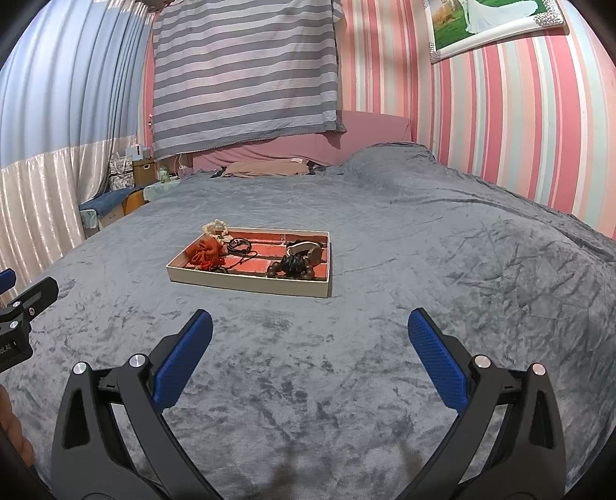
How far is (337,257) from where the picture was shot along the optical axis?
55.9 centimetres

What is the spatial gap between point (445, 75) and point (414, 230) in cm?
150.9

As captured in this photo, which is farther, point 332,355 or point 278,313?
point 278,313

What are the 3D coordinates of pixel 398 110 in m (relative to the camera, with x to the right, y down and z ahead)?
(0.863, -1.278, 1.895)

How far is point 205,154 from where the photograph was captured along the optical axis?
1871 millimetres

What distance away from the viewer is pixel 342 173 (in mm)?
1697

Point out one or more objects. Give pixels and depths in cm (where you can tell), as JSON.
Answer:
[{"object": "pale bead bracelet", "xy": [216, 227]}, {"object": "watch-like band", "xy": [308, 248]}, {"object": "shallow cream tray", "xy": [246, 284], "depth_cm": 41.6}, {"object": "red fabric pouch", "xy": [204, 249], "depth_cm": 51.0}, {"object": "grey velvet bedspread", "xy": [442, 289], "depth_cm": 39.7}]

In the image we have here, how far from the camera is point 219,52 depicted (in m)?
1.462

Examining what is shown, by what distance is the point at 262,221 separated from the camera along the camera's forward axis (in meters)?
0.773

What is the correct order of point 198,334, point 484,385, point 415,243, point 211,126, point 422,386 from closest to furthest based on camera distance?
point 484,385 → point 198,334 → point 422,386 → point 415,243 → point 211,126

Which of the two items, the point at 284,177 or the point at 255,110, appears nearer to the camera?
the point at 284,177

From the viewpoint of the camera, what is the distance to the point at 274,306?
0.388m

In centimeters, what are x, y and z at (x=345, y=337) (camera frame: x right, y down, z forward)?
(5.5, 13.5, 32.4)

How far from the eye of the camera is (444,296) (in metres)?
0.380

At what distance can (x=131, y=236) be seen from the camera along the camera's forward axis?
2.157ft

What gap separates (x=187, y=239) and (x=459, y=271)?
0.706 metres

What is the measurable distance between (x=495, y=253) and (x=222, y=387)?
56.5 centimetres

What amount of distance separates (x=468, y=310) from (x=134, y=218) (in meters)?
1.168
